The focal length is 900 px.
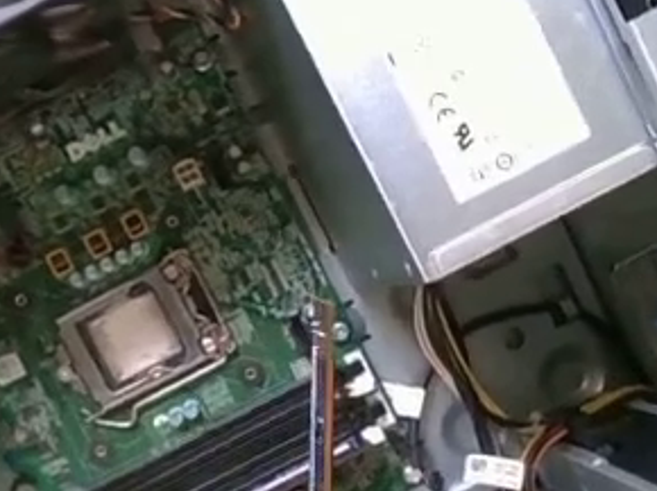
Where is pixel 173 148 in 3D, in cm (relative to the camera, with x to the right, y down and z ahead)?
(-6.8, -4.2, 39.6)

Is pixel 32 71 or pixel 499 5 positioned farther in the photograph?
pixel 32 71

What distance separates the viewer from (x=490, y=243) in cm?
26.2

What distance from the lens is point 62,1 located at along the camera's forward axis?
0.26 m

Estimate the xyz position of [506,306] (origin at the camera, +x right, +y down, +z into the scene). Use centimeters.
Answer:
(8.0, 2.9, 41.7)

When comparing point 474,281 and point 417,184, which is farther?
point 474,281

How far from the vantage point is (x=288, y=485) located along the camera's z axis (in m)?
0.37

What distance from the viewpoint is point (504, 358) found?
1.363 feet

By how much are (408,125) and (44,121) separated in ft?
0.65

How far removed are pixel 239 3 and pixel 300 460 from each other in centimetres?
18.4

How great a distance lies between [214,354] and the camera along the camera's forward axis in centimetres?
38.9

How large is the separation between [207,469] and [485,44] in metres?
0.22

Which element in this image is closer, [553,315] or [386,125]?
[386,125]

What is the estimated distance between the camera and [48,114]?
39.2cm

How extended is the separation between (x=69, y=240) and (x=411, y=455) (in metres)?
0.18

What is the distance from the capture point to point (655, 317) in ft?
0.92

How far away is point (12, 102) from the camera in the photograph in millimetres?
325

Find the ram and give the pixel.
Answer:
[320,453]
